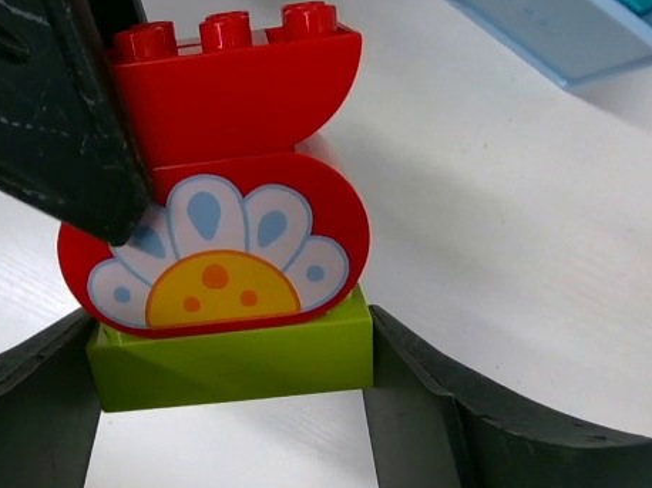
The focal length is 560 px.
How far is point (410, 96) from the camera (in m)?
0.25
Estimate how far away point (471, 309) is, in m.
0.26
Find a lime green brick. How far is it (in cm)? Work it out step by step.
Location: (323, 354)
Edges: (96, 377), (371, 336)
Apparent span = √((371 − 96)² + (377 − 336)²) = 278 px
Actual span ≈ 6.2 cm
Depth = focal length × actual span / apparent span = 560 × 6.2 / 278 = 12.5 cm
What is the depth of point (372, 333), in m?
0.12
